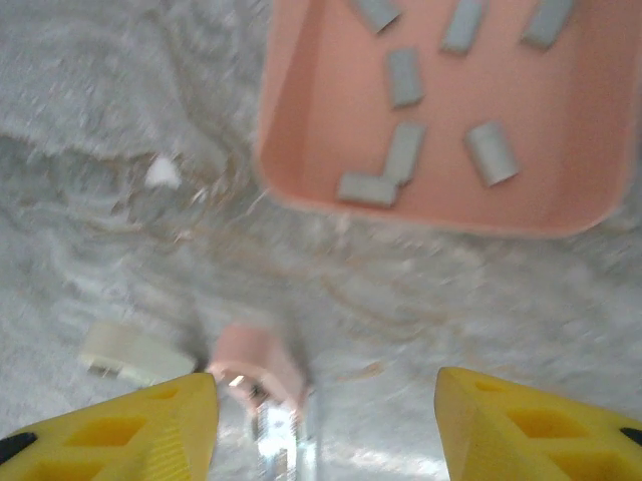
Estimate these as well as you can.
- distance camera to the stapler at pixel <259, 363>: 13.3cm
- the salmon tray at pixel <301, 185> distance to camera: 19.3cm
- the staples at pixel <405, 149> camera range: 17.9cm
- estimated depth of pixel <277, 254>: 19.8cm
